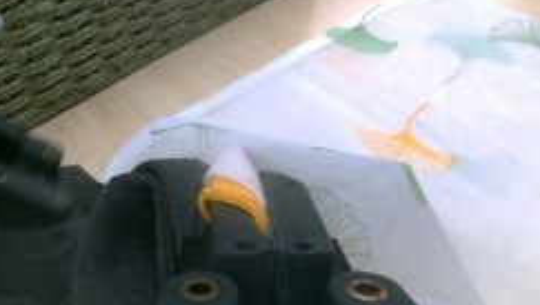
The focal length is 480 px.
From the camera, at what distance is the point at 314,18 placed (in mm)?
380

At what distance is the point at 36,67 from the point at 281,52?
0.542ft

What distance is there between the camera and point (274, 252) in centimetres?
8.4

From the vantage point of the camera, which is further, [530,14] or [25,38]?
[530,14]

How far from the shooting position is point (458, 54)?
34.2cm

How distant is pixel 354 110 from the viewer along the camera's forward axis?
306mm

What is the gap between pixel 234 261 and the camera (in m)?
0.08

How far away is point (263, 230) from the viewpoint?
9.0cm

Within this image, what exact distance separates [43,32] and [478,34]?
289 mm

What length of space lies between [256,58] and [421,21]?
0.12 meters

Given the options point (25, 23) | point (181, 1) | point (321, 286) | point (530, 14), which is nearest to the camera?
point (321, 286)

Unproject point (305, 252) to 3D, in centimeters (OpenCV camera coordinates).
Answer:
(0.6, 1.7, 8.1)

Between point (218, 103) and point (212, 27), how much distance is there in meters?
0.09

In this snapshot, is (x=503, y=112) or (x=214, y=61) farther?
(x=214, y=61)

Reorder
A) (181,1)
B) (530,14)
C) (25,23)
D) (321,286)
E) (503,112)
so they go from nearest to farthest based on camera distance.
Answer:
(321,286)
(25,23)
(503,112)
(181,1)
(530,14)

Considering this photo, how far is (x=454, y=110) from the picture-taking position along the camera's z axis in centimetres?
30.4

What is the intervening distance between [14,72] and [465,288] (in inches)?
10.53

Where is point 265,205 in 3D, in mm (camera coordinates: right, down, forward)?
(-1, 11, 98)

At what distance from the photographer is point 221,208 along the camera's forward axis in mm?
95

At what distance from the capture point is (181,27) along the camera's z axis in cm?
35.2

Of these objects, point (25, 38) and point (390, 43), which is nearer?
point (25, 38)

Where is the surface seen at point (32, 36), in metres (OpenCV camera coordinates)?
(-0.141, -0.069, 0.274)

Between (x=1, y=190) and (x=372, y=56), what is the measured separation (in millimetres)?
258
